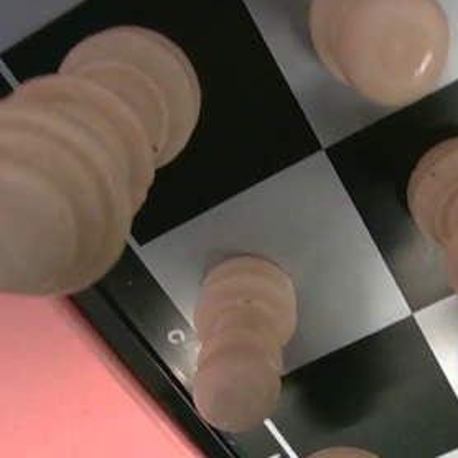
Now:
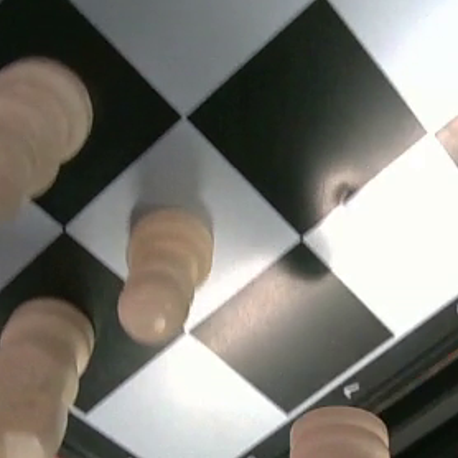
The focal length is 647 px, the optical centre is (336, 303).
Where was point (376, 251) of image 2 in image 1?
out of view
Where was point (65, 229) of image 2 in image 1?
[413, 314]
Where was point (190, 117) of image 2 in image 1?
out of view
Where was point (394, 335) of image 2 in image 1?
out of view
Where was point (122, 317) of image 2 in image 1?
out of view
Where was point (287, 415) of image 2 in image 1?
out of view
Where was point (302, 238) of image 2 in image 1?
out of view
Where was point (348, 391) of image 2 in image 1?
out of view
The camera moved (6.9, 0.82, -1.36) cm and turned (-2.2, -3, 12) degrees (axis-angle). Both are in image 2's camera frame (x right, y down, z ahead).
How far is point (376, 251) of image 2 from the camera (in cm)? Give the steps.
Same point in image 1: out of view, so can't triangulate
Depth ~ 13.1 cm
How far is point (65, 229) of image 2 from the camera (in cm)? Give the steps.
Same point in image 1: (413, 314)
Lens distortion: small
Corrected for the turn = (413, 314) rotated by (2.2, 3, -12) degrees = (445, 269)
Shift in x = 445 - 65 = 380 px
Pixels from centre = 445 - 336 = 109 px
Depth = (focal length * move right - pixels from centre * move ahead) / shift = (647 * 6.9 - 109 * (-1.36)) / 380 = (4464.3 - (-148.24)) / 380 = 4612.54 / 380 = 12.1 cm
